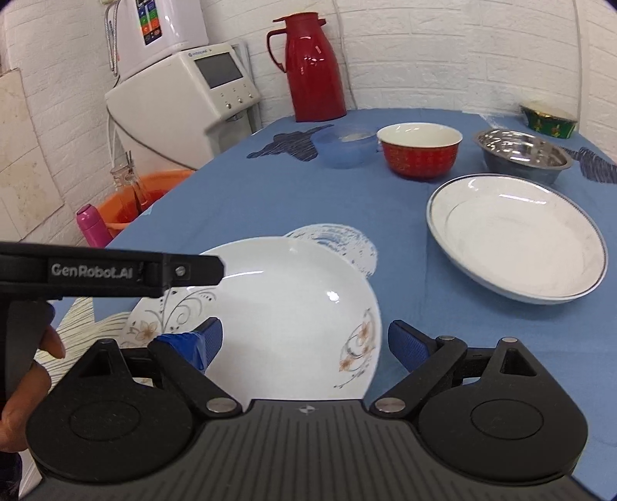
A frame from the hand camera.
the white floral-patterned round plate at (x=293, y=320) z-depth:
16cm
closer: the spot at pixel (x=390, y=111) or the stainless steel bowl at (x=525, y=153):
The stainless steel bowl at (x=525, y=153)
the spot at pixel (x=155, y=309) range from camera:
20cm
the spot at pixel (x=229, y=313) depth estimate:
18cm
the spot at pixel (x=319, y=63) camera distance:
60cm
the spot at pixel (x=292, y=187) distance from lens:
38cm
